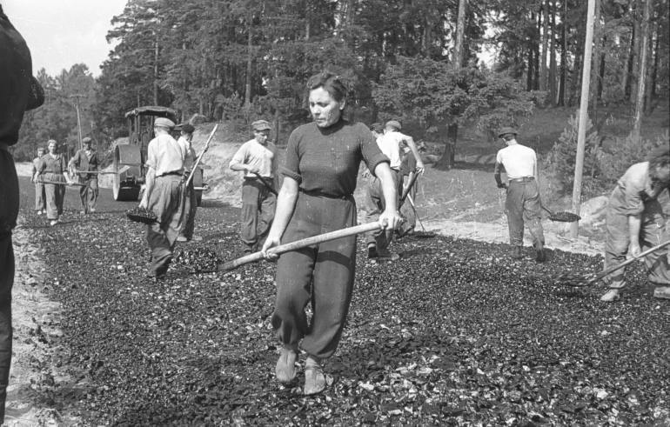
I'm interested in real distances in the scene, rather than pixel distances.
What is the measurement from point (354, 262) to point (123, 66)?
193ft

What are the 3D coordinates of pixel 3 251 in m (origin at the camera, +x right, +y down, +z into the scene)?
(-1.73, 0.20, 3.60)

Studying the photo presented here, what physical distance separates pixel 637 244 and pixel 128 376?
5.78 metres

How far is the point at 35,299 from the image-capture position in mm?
8219

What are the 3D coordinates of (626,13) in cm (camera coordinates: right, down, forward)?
(1467, -1006, 3475)

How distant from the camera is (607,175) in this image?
19875mm

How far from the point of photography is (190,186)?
12.4 m

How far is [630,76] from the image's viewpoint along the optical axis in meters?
47.2

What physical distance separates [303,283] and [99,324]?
321 centimetres

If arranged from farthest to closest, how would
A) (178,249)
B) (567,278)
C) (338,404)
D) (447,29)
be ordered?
(447,29), (178,249), (567,278), (338,404)

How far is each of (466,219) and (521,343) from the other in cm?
1535

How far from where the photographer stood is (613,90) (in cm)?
5266

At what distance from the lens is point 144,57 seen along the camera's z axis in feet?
191

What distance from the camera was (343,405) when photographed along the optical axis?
439 cm

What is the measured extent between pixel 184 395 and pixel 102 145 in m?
64.9

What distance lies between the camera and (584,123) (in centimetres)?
1638

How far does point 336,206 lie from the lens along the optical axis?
15.2ft

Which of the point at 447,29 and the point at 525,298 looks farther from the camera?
the point at 447,29

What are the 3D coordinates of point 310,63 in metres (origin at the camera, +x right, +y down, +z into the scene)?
(-1.10, -6.62, 30.58)

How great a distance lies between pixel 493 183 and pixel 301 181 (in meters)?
20.7

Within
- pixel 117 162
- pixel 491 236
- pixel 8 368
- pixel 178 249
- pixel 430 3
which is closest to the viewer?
pixel 8 368

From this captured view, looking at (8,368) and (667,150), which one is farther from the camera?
(667,150)
